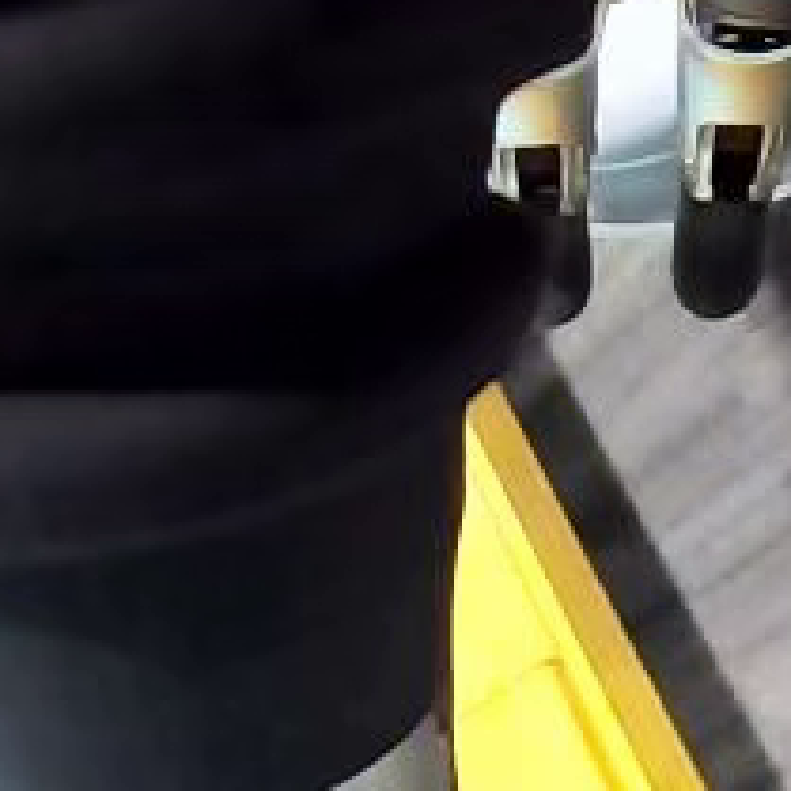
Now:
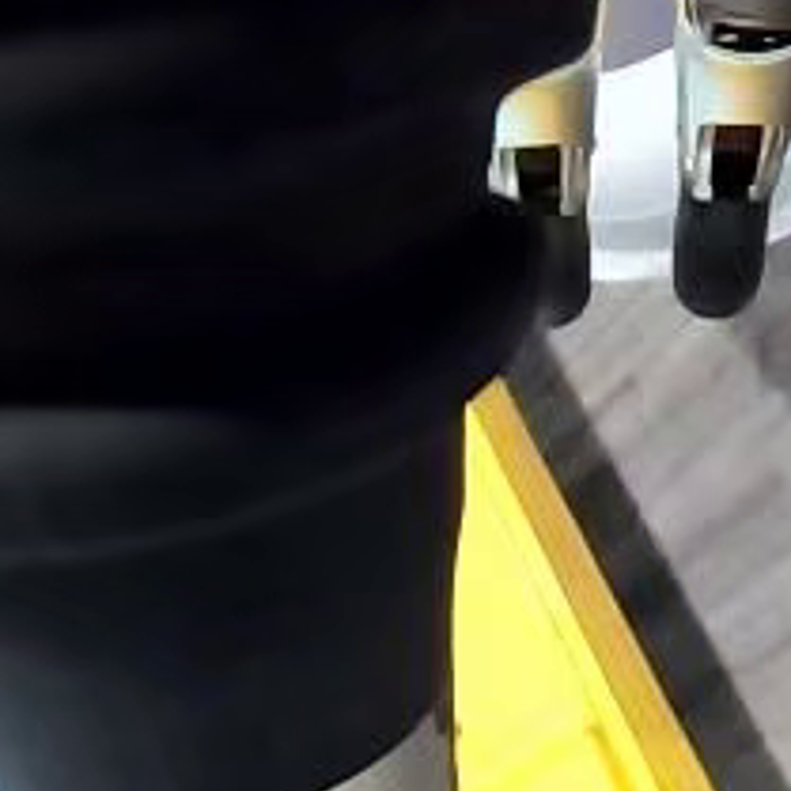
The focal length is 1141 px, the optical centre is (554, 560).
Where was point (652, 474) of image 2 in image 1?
[607, 396]
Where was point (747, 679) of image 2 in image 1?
[701, 602]
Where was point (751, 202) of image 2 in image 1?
on the gripper
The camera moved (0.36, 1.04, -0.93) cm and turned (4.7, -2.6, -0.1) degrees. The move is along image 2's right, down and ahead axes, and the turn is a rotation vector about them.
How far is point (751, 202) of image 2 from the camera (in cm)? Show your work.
In image 1: it moves with the camera, so can't triangulate
Estimated depth: about 14.5 cm
